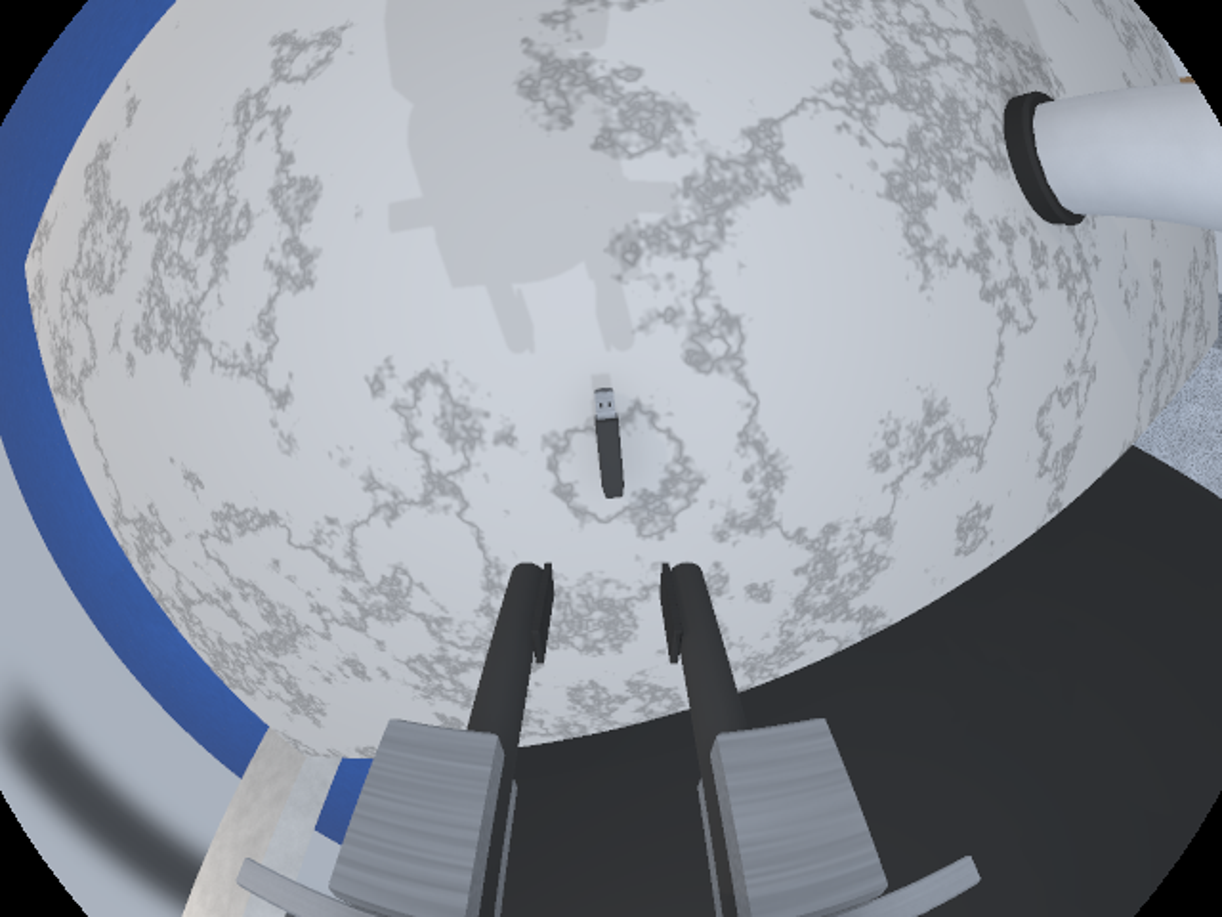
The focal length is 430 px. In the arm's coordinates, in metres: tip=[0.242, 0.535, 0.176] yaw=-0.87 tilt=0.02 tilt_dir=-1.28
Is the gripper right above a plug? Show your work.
Plug: pixel (608, 444)
Where the gripper would land: (603, 465)
Gap right in the image ≈ 0.002 m
Gap up in the image ≈ 0.010 m
Image right, in the arm's axes = (cos(yaw), sin(yaw)) = (cos(-0.87), sin(-0.87)) = (0.645, -0.764)
Image up, in the arm's axes = (-sin(yaw), cos(yaw)) = (0.764, 0.645)
Move = gap right · image right + gap up · image up = 0.002 · (0.645, -0.764) + 0.010 · (0.764, 0.645) = (0.009, 0.005) m
Goal = tip + move = (0.242, 0.535) + (0.009, 0.005) = (0.251, 0.540) m
Length of the move = √(0.009² + 0.005²) = 0.010 m
Lined up (within 0.02 m)? 0.010 < 0.02, so yes
